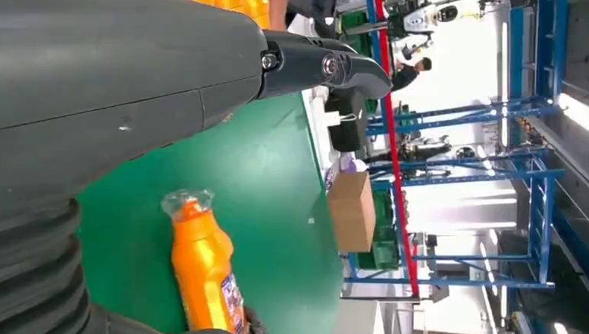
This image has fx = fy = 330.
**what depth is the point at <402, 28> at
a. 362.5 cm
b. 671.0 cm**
a. 362.5 cm

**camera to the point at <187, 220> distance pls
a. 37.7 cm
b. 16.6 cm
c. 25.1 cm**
a. 37.7 cm

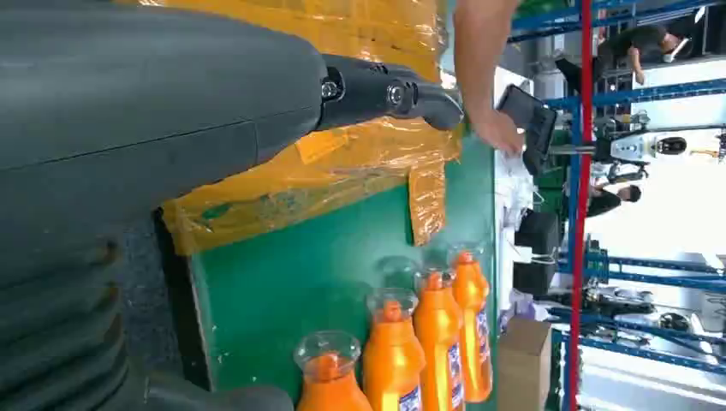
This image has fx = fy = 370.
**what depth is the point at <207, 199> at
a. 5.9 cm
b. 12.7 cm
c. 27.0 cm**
c. 27.0 cm

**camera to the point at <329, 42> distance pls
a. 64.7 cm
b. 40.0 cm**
b. 40.0 cm

